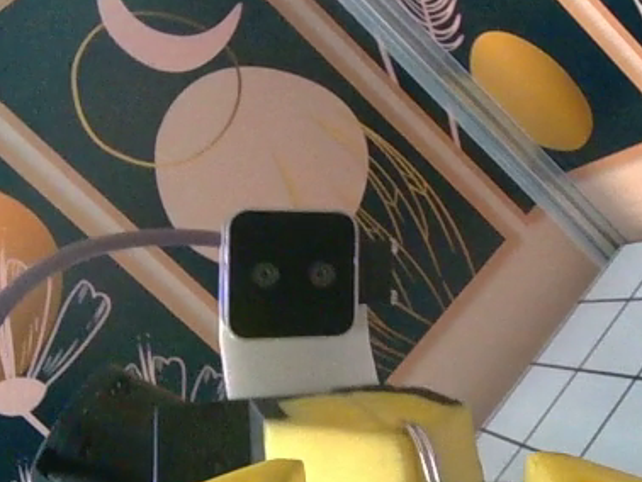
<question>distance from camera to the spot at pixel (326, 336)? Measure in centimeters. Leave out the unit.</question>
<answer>21.2</answer>
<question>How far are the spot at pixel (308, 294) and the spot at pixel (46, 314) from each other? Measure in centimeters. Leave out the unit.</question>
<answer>62.2</answer>
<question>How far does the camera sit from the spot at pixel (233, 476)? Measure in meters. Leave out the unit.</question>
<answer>0.085</answer>
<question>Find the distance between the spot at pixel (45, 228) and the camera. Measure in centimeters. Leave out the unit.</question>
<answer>77.0</answer>
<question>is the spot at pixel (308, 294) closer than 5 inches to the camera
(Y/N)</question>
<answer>N</answer>
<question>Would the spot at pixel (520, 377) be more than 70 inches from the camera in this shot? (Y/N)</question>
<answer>N</answer>
